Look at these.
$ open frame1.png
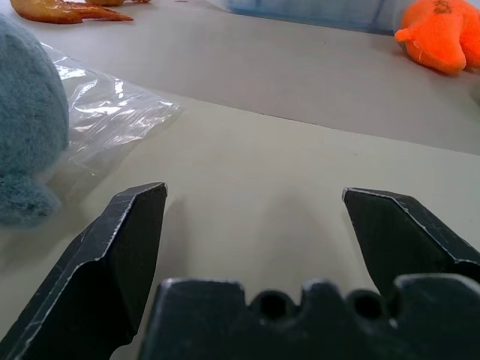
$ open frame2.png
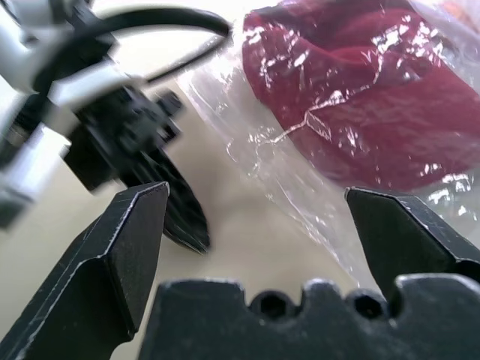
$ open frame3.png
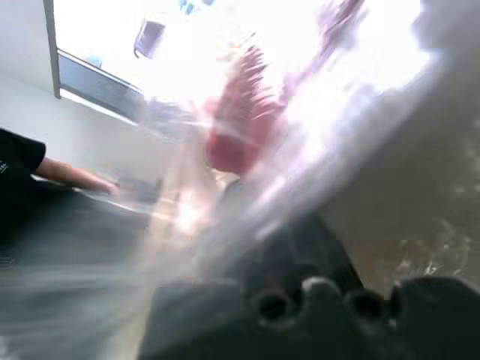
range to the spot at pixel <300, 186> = 13.6 cm
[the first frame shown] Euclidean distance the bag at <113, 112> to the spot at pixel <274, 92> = 10.7 cm
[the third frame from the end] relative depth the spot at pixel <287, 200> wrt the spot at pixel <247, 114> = -5.3 cm
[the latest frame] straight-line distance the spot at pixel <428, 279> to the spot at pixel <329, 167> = 7.4 cm
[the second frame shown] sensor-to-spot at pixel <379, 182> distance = 15.6 cm
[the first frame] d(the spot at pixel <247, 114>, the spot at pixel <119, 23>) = 21.0 cm
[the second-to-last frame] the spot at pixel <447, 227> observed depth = 6.6 cm
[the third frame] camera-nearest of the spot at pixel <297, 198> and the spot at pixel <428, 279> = the spot at pixel <428, 279>
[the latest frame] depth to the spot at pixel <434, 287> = 5.8 cm
